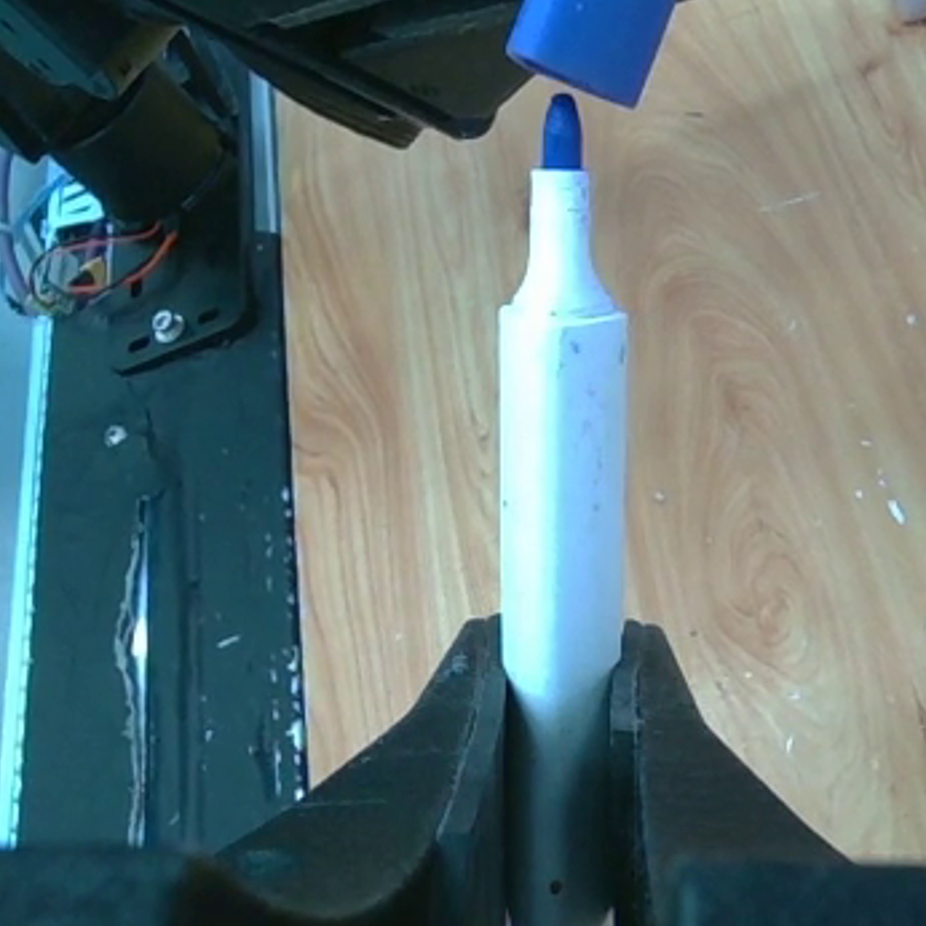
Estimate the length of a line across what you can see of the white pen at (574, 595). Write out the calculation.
Real span ≈ 1.2 cm
Endpoints: (504, 594), (622, 596)
Span in the image = √((622 - 504)² + (596 - 594)²) = 118 px
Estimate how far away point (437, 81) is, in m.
0.16
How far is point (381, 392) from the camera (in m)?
0.45
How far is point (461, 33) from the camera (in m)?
0.13
